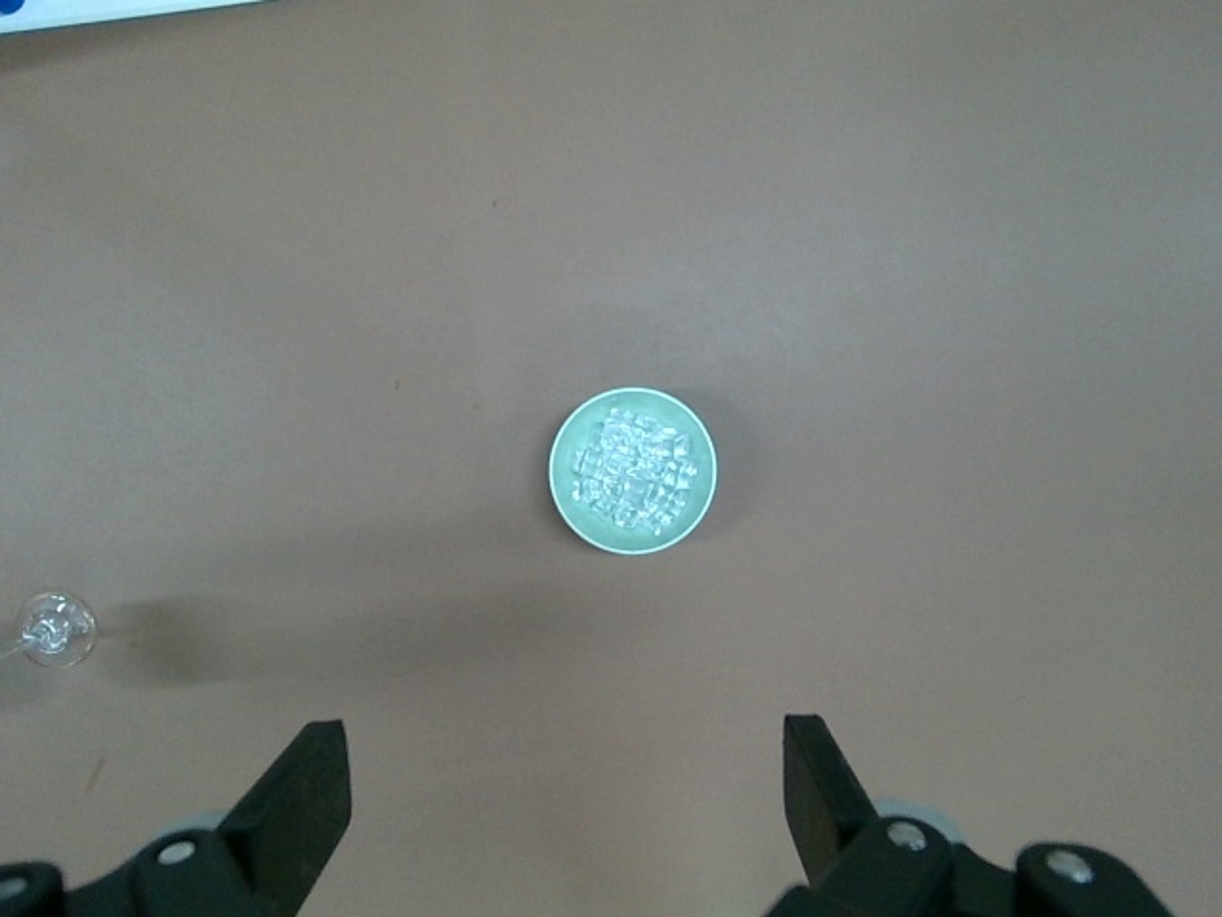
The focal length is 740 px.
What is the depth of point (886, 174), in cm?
62.4
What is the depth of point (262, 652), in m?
0.67
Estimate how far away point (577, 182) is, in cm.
62.7
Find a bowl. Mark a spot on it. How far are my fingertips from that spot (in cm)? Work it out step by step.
Where the fingertips would meet: pixel (566, 730), depth: about 16.4 cm
Bowl: pixel (579, 434), depth: about 62.0 cm
Forward = object depth - fingertip depth = 62.0 - 16.4 = 45.6 cm
Right of the fingertips: about -1.9 cm
Down from the fingertips: about -8.2 cm
Distance = sqrt(forward^2 + right^2 + down^2) = sqrt(45.6^2 + (-1.9)^2 + (-8.2)^2) = 46.4 cm
